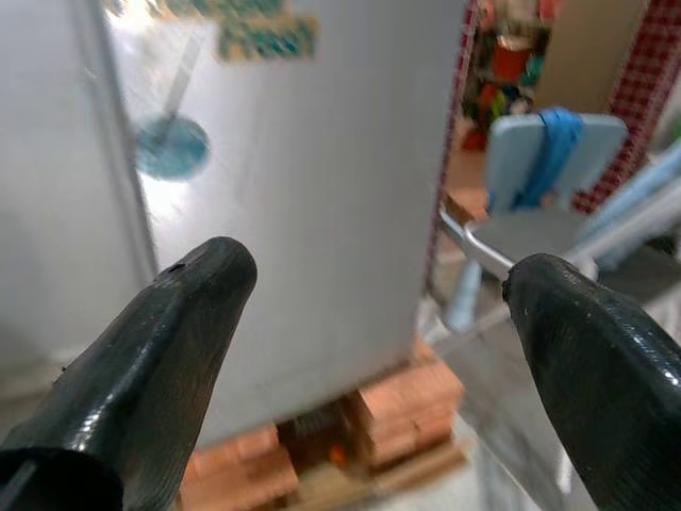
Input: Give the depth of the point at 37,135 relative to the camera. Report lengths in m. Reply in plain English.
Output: The picture puts the point at 37,135 at a depth of 0.816 metres.
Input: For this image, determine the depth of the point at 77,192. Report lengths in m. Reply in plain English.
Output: Seen from the camera, the point at 77,192 lies at a depth of 0.875 metres.
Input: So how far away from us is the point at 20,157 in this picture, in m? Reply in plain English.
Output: The point at 20,157 appears at a camera distance of 0.817 metres.
